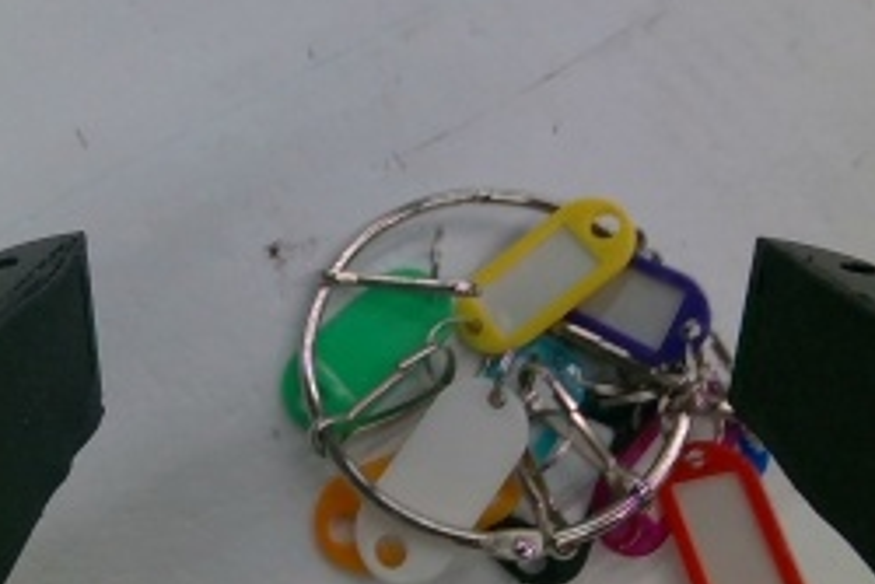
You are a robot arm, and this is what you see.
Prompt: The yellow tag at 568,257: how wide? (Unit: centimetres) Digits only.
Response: 1.9

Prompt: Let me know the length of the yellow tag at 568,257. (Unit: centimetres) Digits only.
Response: 4.8

